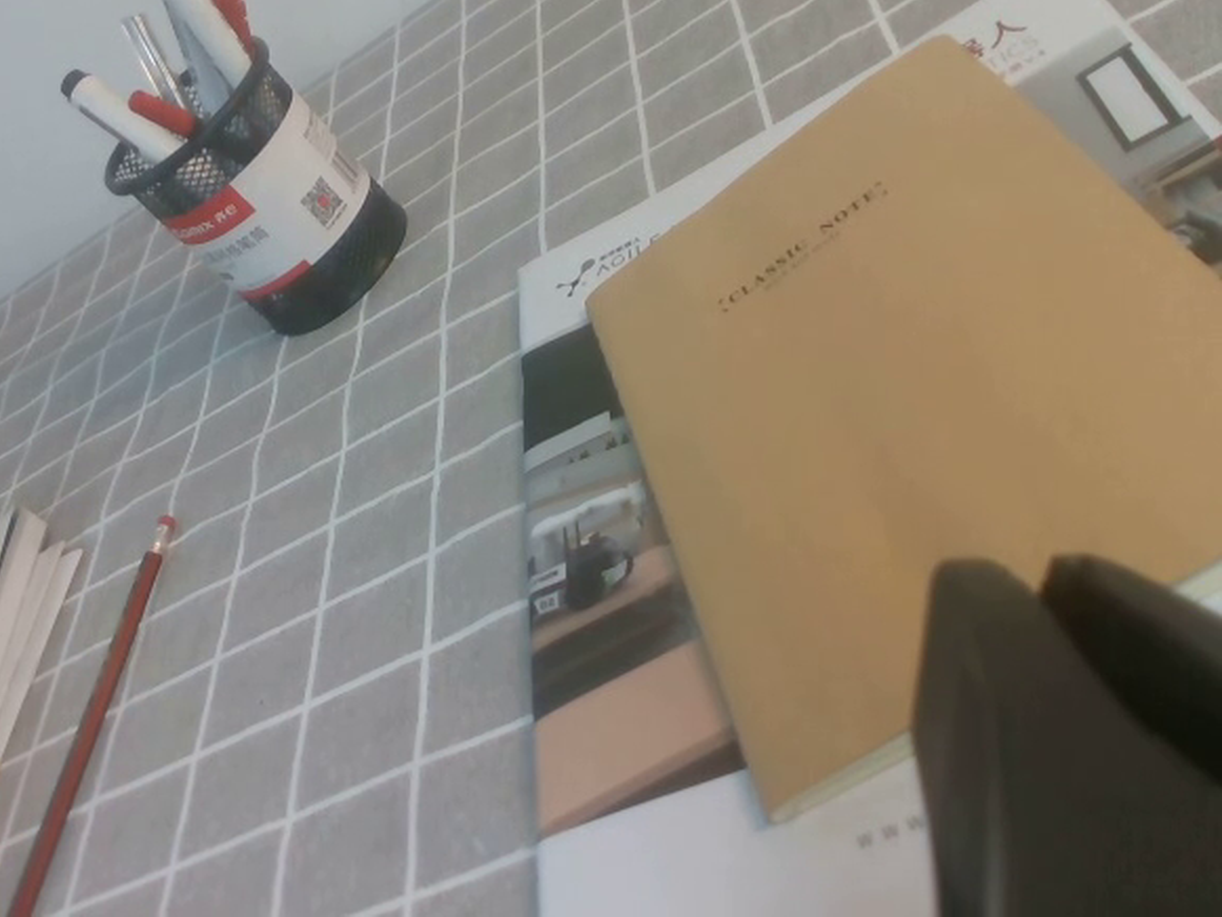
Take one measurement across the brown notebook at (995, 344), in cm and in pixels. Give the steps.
True size ≈ 13.8 cm
Edges: (667, 531), (1177, 241)
Apparent size = √((1177 - 667)² + (531 - 241)²) = 587 px
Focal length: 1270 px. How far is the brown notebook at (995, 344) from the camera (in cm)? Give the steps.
Distance = focal length · true size / apparent size = 1270 · 13.8 / 587 = 29.9 cm
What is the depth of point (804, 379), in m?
0.34
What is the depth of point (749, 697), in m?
0.29
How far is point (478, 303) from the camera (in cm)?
49.6
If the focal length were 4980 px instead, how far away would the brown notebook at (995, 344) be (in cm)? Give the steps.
Distance = focal length · true size / apparent size = 4980 · 13.8 / 587 = 117.1 cm
